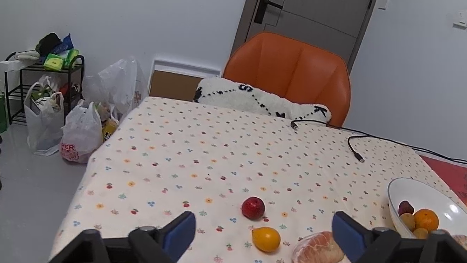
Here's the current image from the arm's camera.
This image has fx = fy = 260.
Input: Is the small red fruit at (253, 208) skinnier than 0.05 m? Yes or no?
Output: Yes
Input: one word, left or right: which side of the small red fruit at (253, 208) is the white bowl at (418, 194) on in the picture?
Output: Right
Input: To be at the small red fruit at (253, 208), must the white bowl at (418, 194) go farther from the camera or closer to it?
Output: Closer
